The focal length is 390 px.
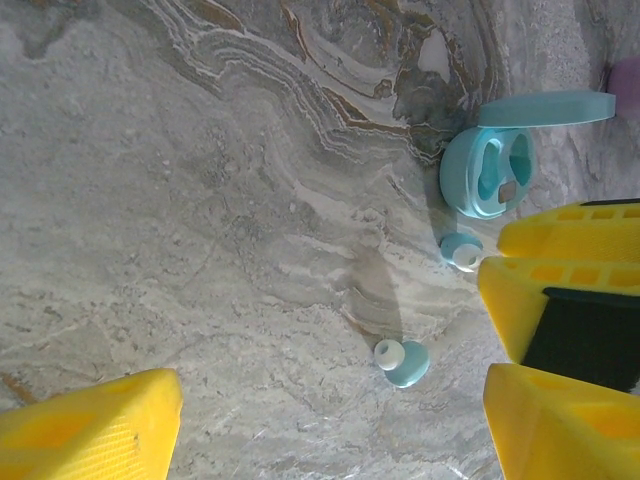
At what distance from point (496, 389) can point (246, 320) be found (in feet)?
0.238

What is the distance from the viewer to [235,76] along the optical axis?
107mm

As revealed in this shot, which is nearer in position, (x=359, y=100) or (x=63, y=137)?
(x=63, y=137)

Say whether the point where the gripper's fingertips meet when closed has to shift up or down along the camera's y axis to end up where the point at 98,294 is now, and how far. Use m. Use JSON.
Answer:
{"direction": "up", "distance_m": 0.022}

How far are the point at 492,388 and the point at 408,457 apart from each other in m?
0.131

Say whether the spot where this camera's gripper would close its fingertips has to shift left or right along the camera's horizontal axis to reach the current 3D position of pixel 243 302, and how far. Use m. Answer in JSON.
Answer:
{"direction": "left", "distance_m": 0.026}

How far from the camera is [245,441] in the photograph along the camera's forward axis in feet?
0.426

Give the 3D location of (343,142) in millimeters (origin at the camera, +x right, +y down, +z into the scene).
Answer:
(6, -34, 135)

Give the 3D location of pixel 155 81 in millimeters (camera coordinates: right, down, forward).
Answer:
(-41, -38, 94)

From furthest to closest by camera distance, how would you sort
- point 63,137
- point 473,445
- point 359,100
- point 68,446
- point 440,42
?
point 473,445, point 440,42, point 359,100, point 63,137, point 68,446

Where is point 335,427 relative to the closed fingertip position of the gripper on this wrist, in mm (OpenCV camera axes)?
(3, 40, 65)

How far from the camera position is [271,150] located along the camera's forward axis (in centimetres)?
11.8

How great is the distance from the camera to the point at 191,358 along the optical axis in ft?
0.369

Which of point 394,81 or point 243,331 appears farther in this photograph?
point 394,81

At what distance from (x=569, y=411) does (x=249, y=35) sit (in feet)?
0.372

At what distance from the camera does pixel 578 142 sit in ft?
0.873

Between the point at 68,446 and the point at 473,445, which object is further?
the point at 473,445

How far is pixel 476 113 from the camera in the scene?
0.182 metres

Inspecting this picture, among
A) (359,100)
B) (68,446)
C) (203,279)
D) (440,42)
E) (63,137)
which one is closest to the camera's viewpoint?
(68,446)

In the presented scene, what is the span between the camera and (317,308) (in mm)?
140

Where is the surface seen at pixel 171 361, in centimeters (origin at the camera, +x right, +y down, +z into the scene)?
(-4.3, 3.4, 10.9)

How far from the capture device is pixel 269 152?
117mm

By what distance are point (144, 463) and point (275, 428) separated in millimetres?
67

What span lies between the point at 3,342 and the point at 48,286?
14mm

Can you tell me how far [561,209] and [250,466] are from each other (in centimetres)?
16.9

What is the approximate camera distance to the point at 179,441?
114 mm

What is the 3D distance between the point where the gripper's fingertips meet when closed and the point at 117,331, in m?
0.055
